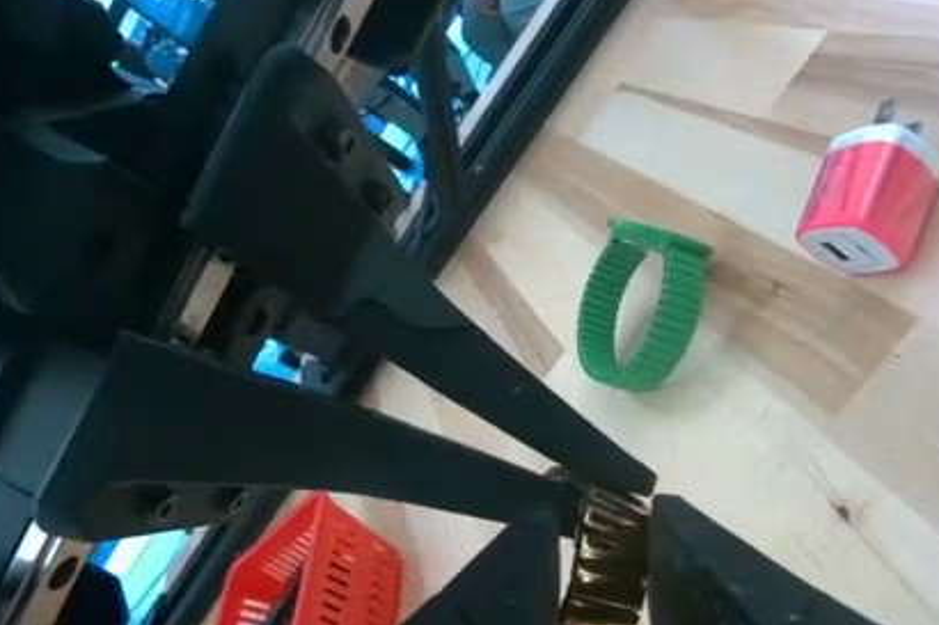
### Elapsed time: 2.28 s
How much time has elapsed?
The elapsed time is 2.28 s.

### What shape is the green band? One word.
Oval

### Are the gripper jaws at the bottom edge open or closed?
Closed on a gold object

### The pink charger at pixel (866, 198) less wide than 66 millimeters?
yes

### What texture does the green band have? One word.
Ribbed

